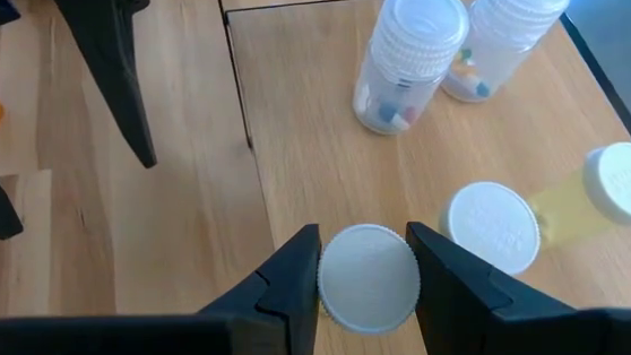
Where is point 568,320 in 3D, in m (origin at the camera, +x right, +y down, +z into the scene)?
(0.029, 0.016, 0.040)

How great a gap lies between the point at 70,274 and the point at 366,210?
24.0 cm

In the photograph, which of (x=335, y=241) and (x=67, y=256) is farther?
(x=67, y=256)

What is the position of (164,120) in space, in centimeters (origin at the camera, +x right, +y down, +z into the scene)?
(-13.3, -5.0, 32.9)

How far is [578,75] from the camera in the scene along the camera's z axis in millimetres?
197

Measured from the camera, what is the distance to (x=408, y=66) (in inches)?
5.32

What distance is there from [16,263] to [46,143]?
0.325 ft

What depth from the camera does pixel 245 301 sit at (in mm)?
63

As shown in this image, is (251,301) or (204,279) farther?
(204,279)

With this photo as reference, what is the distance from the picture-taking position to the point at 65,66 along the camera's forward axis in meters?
0.342

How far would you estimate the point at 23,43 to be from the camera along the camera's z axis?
1.137 feet

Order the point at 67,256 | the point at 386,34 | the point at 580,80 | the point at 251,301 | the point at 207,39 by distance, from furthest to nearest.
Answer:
1. the point at 207,39
2. the point at 67,256
3. the point at 580,80
4. the point at 386,34
5. the point at 251,301

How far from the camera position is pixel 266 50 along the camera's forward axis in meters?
0.188

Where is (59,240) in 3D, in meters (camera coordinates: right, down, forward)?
(-0.194, 0.048, 0.284)

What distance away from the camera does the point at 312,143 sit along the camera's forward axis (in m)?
0.170

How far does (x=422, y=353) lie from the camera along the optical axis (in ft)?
0.456

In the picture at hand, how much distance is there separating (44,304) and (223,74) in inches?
9.15

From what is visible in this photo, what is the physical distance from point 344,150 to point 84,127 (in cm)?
26.2

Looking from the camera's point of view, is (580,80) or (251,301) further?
(580,80)

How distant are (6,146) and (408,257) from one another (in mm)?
354

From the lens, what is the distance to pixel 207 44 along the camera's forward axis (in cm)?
36.4

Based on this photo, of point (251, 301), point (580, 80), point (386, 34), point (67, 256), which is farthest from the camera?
point (67, 256)

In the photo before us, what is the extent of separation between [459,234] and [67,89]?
359 millimetres
